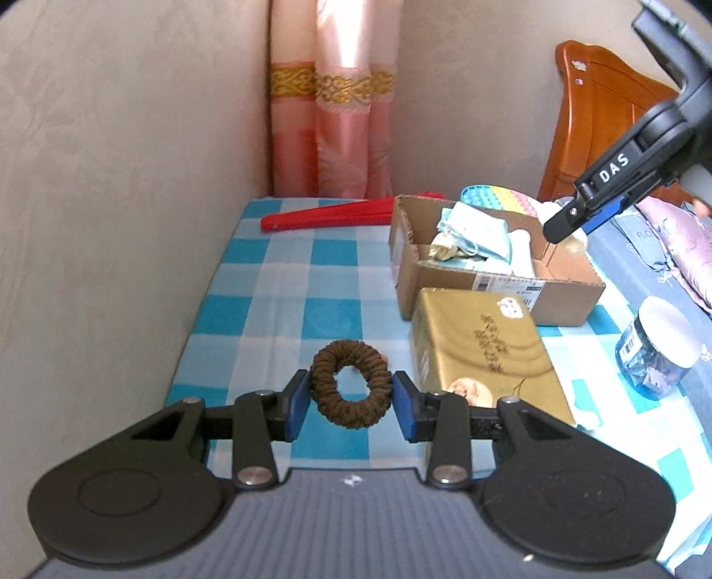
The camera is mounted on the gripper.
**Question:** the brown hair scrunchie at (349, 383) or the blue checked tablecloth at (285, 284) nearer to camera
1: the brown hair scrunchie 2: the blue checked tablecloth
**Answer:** 1: the brown hair scrunchie

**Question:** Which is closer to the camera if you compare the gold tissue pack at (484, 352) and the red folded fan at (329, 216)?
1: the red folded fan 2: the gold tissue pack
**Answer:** 2: the gold tissue pack

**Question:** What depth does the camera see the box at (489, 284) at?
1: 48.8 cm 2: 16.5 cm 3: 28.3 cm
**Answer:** 3: 28.3 cm

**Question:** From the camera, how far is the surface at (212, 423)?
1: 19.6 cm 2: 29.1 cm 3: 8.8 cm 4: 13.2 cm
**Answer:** 3: 8.8 cm

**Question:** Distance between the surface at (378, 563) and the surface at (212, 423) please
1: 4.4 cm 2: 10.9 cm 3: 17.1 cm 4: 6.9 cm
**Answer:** 4: 6.9 cm

